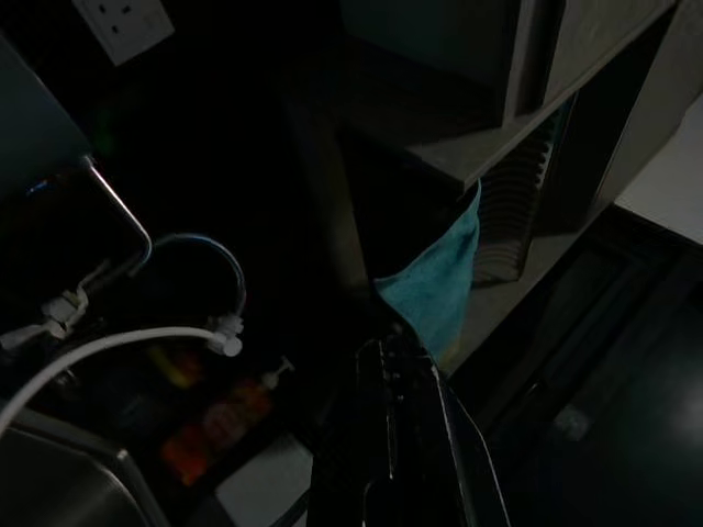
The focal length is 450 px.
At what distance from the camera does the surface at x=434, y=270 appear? Approximately 26.6 inches.
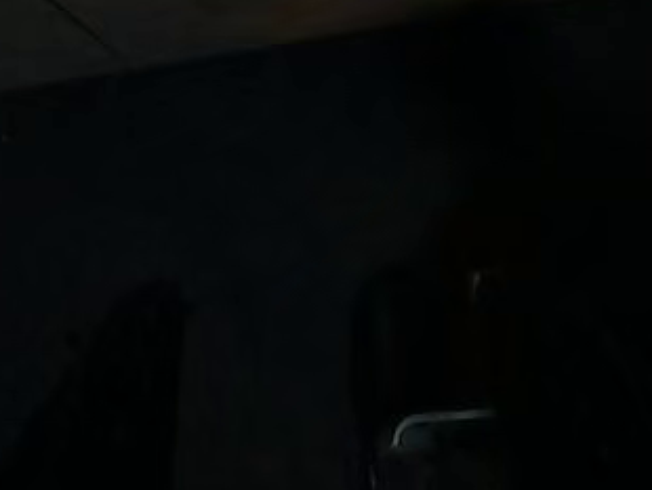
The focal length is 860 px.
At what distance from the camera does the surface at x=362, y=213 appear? Approximately 25.8 inches.
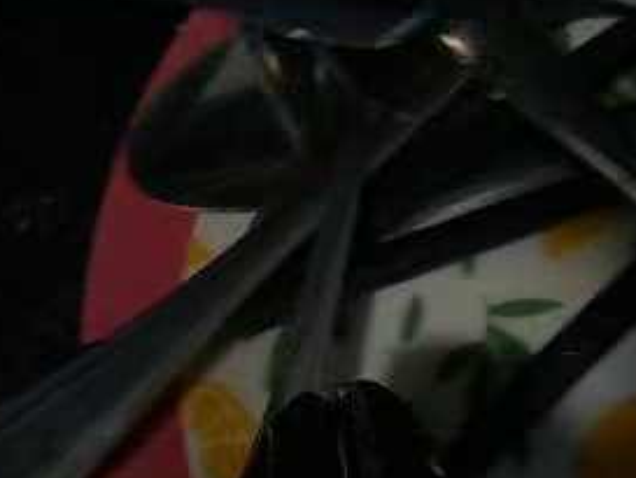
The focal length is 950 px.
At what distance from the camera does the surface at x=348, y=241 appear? Approximately 5.4 inches.
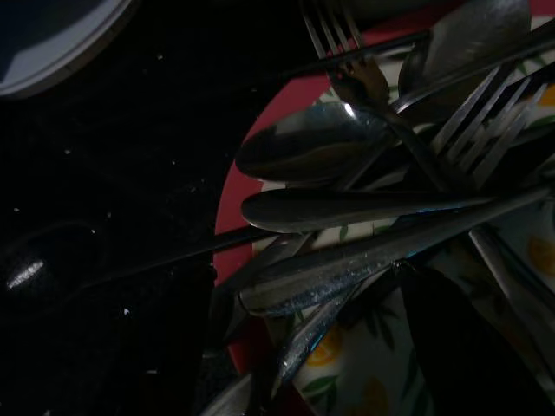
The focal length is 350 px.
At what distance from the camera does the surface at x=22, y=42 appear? Approximately 11.1 inches.
